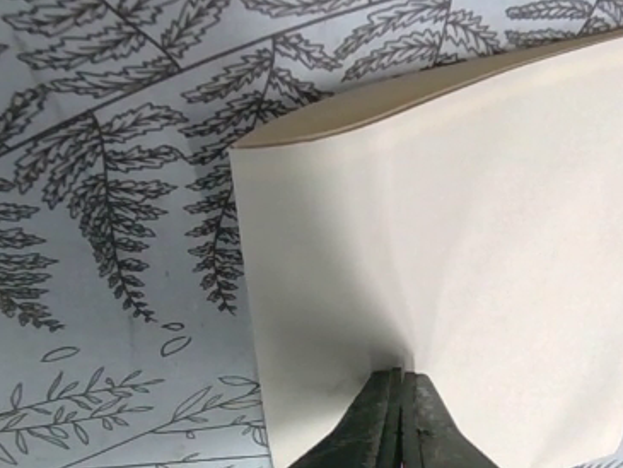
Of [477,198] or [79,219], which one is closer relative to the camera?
[79,219]

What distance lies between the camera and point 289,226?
0.361ft

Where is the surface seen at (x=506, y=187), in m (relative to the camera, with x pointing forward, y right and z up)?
(0.123, 0.033, 0.008)

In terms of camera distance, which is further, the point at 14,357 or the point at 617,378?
the point at 617,378

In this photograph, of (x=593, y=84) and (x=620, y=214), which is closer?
(x=593, y=84)

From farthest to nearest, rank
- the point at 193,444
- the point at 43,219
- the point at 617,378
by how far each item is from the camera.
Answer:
the point at 617,378 → the point at 193,444 → the point at 43,219

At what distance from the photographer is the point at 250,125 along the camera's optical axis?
9.9cm

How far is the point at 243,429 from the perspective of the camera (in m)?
0.140

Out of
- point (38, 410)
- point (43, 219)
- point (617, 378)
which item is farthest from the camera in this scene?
point (617, 378)

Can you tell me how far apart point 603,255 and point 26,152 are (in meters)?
0.110

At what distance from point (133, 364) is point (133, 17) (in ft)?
0.184

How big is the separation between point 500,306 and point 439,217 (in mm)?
34

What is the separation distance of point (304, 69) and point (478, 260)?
0.180 feet

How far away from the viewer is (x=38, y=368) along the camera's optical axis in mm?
112

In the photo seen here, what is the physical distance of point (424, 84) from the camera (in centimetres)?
10.3

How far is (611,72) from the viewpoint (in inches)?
4.51

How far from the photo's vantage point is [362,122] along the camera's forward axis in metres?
0.102

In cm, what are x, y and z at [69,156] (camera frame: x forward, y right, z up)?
(9.3, -2.8, 0.9)

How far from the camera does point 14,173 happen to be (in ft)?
0.301

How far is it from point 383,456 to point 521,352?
2.91 inches

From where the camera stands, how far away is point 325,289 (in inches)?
4.78

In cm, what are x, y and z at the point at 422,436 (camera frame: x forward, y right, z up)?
(10.2, 1.6, -2.9)

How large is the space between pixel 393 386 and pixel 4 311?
6.3 centimetres
